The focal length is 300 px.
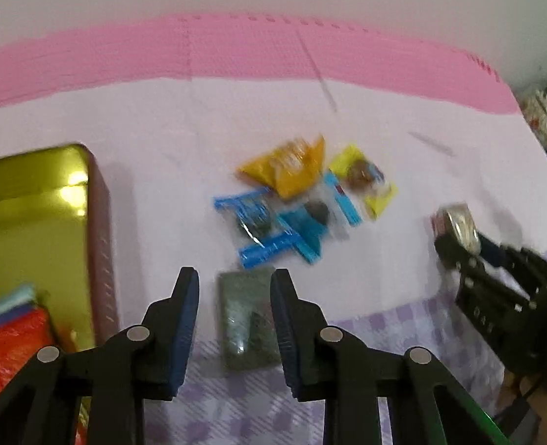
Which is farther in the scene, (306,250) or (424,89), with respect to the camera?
(424,89)

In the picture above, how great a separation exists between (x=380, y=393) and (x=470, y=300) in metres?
0.14

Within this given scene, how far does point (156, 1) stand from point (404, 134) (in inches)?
13.60

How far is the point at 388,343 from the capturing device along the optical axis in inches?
7.37

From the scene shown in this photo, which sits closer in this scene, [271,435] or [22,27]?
[271,435]

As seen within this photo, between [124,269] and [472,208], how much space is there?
31.6cm

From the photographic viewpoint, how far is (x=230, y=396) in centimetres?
15.5

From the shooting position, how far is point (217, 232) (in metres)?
0.20

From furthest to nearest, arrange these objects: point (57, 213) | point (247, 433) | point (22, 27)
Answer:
point (22, 27) → point (57, 213) → point (247, 433)

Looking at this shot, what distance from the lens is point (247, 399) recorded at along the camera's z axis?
156 mm

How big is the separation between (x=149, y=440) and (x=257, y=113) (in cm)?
26.9

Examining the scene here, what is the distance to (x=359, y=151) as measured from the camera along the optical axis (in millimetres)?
240

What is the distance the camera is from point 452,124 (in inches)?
12.80

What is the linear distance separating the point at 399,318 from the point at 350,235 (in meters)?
0.07

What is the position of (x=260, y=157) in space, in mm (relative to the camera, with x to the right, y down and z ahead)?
(-9, -48, 222)

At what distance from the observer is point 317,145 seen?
20.9 cm

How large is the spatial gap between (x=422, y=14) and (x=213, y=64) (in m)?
0.37

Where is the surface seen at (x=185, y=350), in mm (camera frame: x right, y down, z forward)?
(-26, 40, 85)

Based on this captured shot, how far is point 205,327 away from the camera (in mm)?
172

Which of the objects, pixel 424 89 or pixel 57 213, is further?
pixel 424 89

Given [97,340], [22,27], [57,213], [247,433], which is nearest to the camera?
[97,340]

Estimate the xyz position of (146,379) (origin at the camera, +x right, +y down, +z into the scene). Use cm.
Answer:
(-3.1, 4.1, 6.5)

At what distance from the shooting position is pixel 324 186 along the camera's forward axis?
0.20 meters
